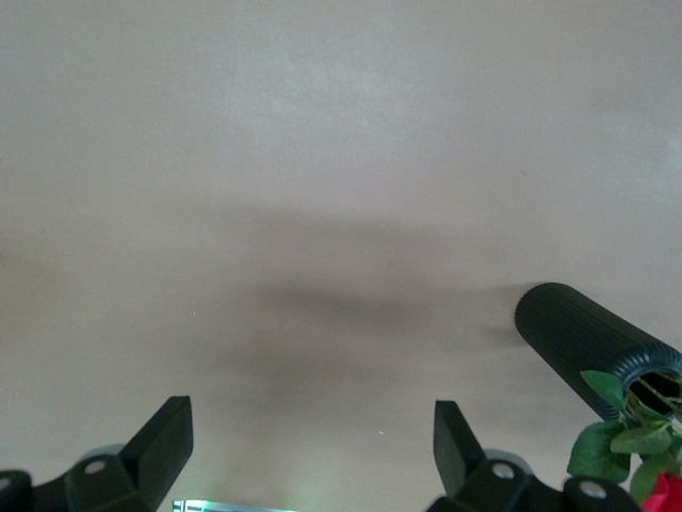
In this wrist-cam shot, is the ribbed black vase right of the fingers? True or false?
true

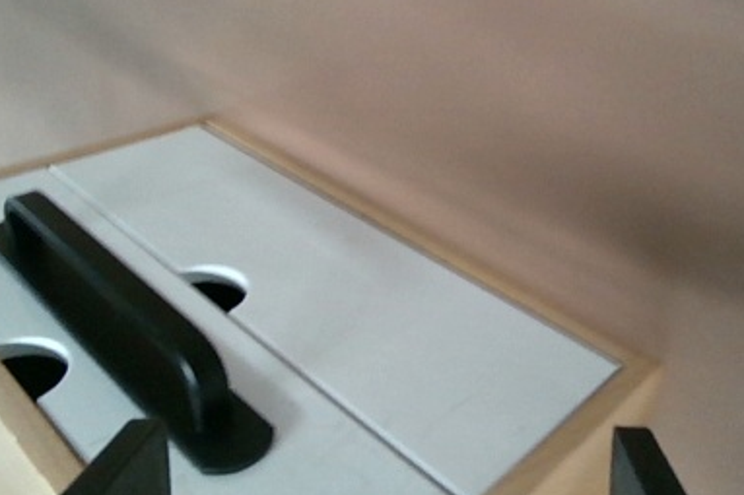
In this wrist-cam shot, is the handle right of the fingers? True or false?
false

